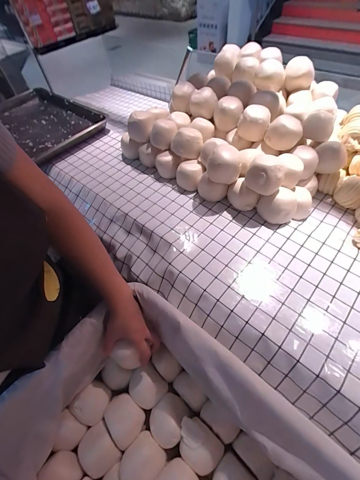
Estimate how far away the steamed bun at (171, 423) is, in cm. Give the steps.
Opposite edges: (185, 403), (153, 438)
Real size ≈ 10.0 cm
Size in pixels = √((185 - 153)² + (438 - 403)²) = 47 px
Focal length ≈ 240 px
Depth = focal length × real size / size in pixels = 240 × 10.0 / 47 = 51.1 cm
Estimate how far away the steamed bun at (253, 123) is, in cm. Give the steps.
Opposite edges: (262, 105), (246, 140)
Real size ≈ 11.1 cm
Size in pixels = √((262 - 246)² + (140 - 105)²) = 38 px
Depth = focal length × real size / size in pixels = 240 × 11.1 / 38 = 70.1 cm
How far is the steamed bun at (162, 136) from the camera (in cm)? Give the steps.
Opposite edges: (169, 119), (156, 147)
Real size ≈ 10.1 cm
Size in pixels = √((169 - 156)² + (147 - 119)²) = 31 px
Depth = focal length × real size / size in pixels = 240 × 10.1 / 31 = 78.2 cm
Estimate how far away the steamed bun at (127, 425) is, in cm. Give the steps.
Opposite edges: (108, 404), (137, 435)
Real size ≈ 9.1 cm
Size in pixels = √((137 - 108)² + (435 - 404)²) = 42 px
Depth = focal length × real size / size in pixels = 240 × 9.1 / 42 = 52.0 cm
